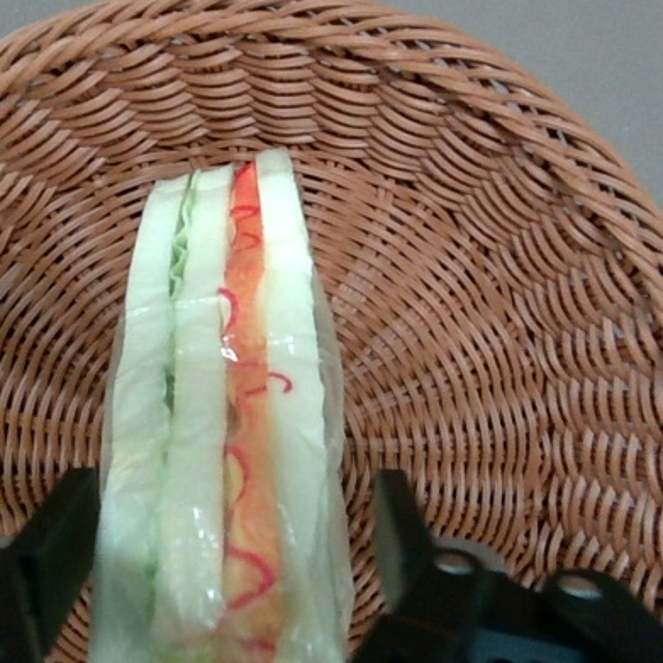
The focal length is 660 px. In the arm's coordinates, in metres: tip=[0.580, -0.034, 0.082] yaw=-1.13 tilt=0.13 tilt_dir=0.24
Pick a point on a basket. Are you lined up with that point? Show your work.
Basket: at (531, 353)
Going straight down, the gripper lands at: (240, 495)
Gap right in the image ≈ 0.100 m
Gap up in the image ≈ 0.025 m
Image right, in the arm's axes = (cos(yaw), sin(yaw)) = (cos(-1.13), sin(-1.13)) = (0.427, -0.904)
Image up, in the arm's axes = (-sin(yaw), cos(yaw)) = (0.904, 0.427)
Move = gap right × image right + gap up × image up = 0.100 × (0.427, -0.904) + 0.025 × (0.904, 0.427) = (0.065, -0.080) m
Target = tip + move = (0.580, -0.034) + (0.065, -0.080) = (0.645, -0.114) m
Length of the move = √(0.065² + (-0.080)²) = 0.103 m
Lined up (within 0.02 m)? 0.103 ≥ 0.02, so no
